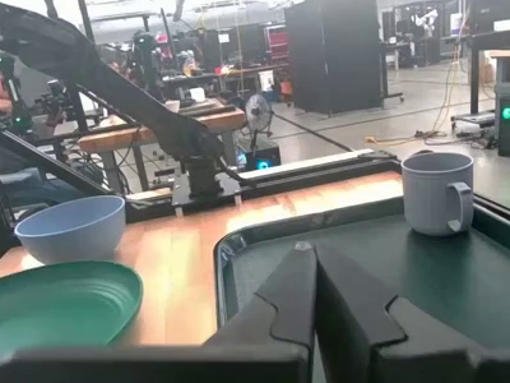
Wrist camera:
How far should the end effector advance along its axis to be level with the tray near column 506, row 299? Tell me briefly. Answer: 23.6 cm along the approach axis.
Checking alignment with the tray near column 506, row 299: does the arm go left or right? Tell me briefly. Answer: It's right for the tray near column 506, row 299.
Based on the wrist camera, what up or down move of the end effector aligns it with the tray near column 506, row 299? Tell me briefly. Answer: Nudge it 17.7 cm down.
